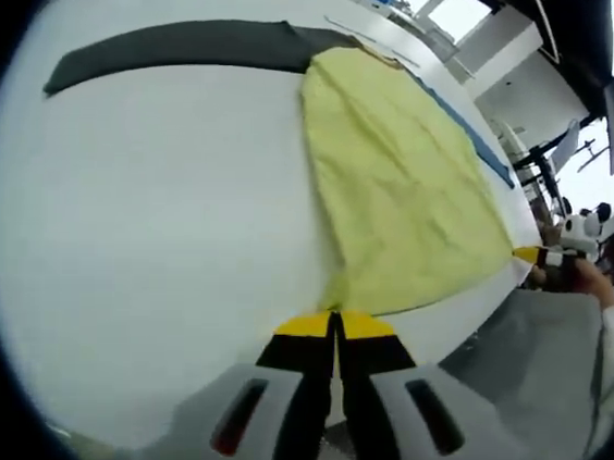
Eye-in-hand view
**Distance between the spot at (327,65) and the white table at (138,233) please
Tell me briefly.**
The distance is about 25.9cm.

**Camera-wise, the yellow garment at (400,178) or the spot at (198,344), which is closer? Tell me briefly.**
The spot at (198,344).

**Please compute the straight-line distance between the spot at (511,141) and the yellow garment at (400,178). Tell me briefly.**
Around 229.1cm.

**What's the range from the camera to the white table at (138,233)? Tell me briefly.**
About 10.2cm.

